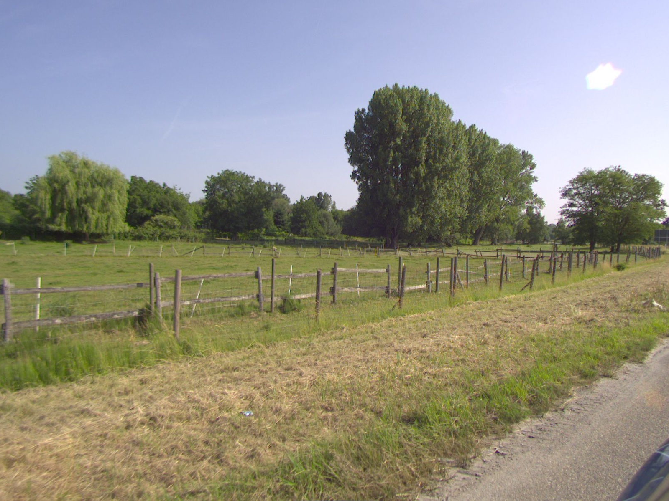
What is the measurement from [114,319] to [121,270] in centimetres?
2380

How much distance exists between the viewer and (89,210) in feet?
191

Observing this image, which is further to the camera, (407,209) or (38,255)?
(407,209)

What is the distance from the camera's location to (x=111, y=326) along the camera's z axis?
9.15 m

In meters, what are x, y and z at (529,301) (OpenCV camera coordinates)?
(5.60, 1.40, 11.95)

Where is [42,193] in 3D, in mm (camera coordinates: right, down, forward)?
(-39188, -7397, 55784)

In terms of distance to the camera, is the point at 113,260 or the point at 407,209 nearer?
the point at 113,260

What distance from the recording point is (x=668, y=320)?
7541 mm

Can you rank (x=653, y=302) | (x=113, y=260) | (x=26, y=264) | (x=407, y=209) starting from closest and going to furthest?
(x=653, y=302), (x=26, y=264), (x=113, y=260), (x=407, y=209)

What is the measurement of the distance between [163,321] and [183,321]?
46 cm

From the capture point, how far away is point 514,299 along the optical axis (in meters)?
12.6

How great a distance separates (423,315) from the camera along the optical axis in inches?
408

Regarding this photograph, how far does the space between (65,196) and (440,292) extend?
58.4m

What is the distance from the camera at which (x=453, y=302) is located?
12287mm

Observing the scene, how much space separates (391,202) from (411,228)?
6.00 m

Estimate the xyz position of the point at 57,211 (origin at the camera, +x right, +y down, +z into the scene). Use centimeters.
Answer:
(-3910, -527, 5857)

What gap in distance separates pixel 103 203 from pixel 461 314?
63.3m

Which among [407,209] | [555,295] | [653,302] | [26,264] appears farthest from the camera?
[407,209]

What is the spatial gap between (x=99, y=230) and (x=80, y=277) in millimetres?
37097

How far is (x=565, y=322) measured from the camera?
800 cm

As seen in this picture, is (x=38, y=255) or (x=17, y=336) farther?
(x=38, y=255)

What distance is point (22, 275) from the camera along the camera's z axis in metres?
26.9

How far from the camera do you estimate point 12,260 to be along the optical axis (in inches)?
1441
